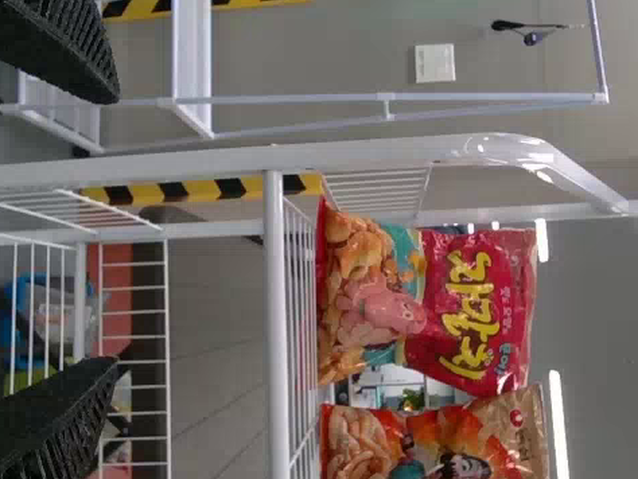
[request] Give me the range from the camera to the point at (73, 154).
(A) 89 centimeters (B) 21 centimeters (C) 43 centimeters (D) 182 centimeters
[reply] (D)
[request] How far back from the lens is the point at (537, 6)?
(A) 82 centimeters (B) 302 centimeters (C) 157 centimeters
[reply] (C)
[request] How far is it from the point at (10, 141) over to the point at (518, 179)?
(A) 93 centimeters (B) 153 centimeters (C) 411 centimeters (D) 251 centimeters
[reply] (B)
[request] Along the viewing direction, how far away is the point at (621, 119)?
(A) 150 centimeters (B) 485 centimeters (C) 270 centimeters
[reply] (A)
